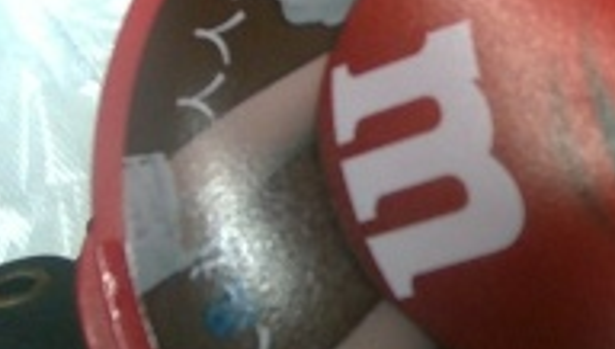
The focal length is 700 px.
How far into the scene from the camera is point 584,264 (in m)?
0.059

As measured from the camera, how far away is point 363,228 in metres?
0.063

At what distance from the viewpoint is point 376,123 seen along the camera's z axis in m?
0.064

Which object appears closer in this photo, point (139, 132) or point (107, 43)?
point (139, 132)

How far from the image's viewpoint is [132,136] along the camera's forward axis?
67 mm

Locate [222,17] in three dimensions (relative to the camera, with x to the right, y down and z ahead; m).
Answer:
(-0.008, -0.015, 0.068)

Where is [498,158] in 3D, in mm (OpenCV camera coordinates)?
(17, -1, 62)

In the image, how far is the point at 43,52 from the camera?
0.201 m

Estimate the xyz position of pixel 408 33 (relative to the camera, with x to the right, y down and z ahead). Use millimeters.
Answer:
(10, -14, 66)

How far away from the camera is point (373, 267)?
62 millimetres

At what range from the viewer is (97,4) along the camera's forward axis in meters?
0.203

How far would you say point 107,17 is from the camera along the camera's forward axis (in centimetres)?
20.2

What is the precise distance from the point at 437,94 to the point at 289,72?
0.55 inches

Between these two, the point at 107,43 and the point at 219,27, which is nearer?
the point at 219,27

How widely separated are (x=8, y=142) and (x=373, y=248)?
0.125m

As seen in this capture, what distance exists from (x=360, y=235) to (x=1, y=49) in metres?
0.136

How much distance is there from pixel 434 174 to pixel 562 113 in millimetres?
13

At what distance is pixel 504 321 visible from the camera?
60 millimetres

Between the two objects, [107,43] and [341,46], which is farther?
[107,43]
